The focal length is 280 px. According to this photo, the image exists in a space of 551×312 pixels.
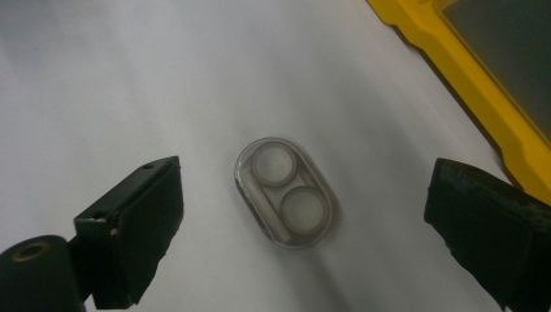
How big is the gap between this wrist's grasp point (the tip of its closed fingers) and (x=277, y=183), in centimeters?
4.3

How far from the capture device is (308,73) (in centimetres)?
18.9

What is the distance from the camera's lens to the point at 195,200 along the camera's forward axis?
0.559 ft

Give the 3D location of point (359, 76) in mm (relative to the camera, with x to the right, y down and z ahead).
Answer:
(56, -53, 188)

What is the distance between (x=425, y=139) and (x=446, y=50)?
5.4cm

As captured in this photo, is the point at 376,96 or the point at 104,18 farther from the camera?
the point at 104,18

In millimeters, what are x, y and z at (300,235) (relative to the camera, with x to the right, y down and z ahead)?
(13, 42, 147)

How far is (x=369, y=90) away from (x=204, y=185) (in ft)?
0.400

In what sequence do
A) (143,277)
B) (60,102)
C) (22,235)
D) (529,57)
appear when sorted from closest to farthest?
(143,277) → (529,57) → (22,235) → (60,102)

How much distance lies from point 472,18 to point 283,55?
10.9cm

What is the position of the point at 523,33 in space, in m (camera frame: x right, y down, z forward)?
(0.116, -0.057, 0.131)

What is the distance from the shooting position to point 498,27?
140mm

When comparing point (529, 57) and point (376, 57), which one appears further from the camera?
point (376, 57)

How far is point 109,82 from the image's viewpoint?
0.628ft

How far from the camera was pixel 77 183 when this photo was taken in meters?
0.174

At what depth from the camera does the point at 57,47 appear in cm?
19.9

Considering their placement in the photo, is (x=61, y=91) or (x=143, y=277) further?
(x=61, y=91)

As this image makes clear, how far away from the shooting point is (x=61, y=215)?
0.170 metres

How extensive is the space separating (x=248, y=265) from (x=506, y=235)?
126mm

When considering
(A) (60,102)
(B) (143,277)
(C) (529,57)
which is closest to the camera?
(B) (143,277)

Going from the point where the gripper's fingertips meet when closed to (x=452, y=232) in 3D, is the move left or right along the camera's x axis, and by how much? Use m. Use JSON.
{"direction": "right", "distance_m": 0.042}

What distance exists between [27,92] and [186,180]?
12.9cm

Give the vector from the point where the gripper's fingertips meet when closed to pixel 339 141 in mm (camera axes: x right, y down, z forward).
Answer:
(32, -16, 65)

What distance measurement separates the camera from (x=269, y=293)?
0.157 m

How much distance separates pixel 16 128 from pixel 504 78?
0.297m

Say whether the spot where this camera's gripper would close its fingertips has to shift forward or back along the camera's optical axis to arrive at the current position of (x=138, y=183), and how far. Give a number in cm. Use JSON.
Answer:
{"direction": "back", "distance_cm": 4.1}

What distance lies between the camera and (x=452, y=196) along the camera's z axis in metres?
0.079
